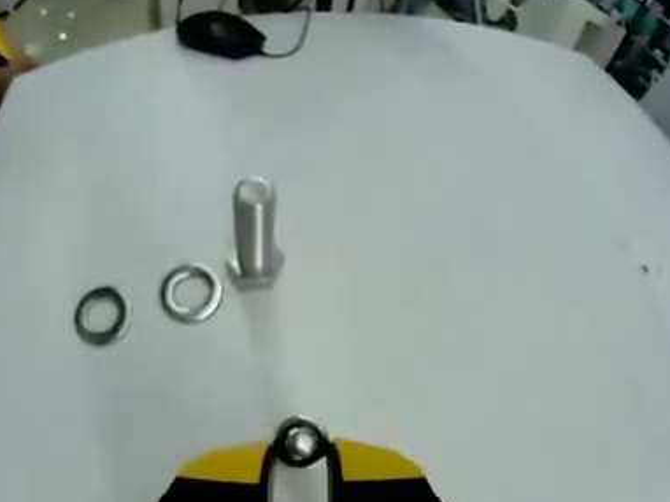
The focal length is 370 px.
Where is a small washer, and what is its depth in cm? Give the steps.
Location: (197, 315)
Endpoints: (169, 315), (213, 272)
Size in the image = sqrt((213 - 169)**2 + (315 - 272)**2) = 62 px
Actual size ~ 3.5 cm
Distance from the camera = focal length * actual size / size in the image = 370 * 3.5 / 62 = 20.9 cm
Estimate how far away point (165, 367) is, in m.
0.185
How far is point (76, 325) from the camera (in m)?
0.191
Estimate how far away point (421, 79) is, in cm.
34.4
